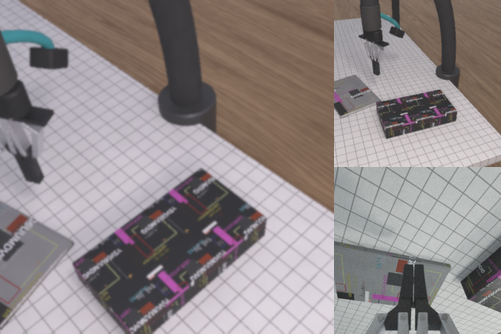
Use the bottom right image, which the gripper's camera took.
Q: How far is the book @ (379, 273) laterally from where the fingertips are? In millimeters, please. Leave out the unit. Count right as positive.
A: -59
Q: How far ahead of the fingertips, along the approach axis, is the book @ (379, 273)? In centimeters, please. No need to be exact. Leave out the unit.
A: 5
